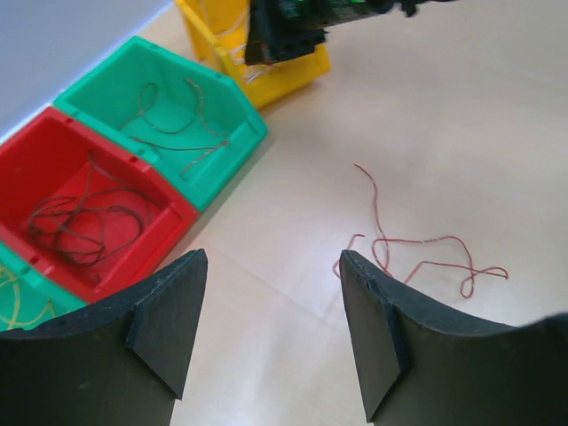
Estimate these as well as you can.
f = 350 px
### The surface at (422, 349) and the surface at (374, 354): distance in mm? No need to be exact.
Roughly 38 mm.

### Distance of the surface at (161, 25) from the lens in mm? No need to be exact.
Approximately 516 mm.

### Between the surface at (333, 31) and the surface at (374, 354), which is at greater depth?
It's the surface at (333, 31).

### Camera distance of the surface at (104, 127) in mm? No need to be exact.
It's about 326 mm away.

